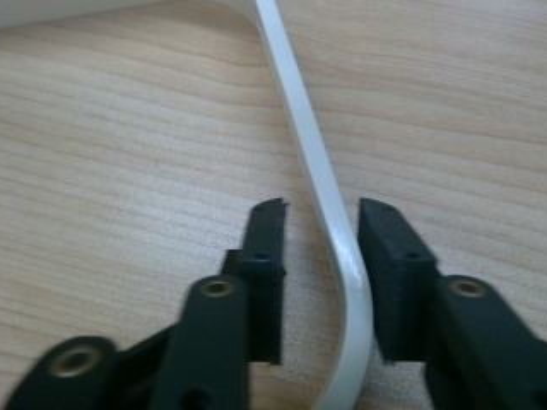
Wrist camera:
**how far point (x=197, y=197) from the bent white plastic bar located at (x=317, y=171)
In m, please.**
0.055 metres.

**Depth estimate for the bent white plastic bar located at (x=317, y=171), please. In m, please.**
0.088 metres.

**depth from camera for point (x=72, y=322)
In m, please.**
0.115 metres.

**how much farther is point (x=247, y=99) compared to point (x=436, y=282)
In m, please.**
0.073 metres.

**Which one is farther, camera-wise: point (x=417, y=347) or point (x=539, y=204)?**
Point (x=539, y=204).

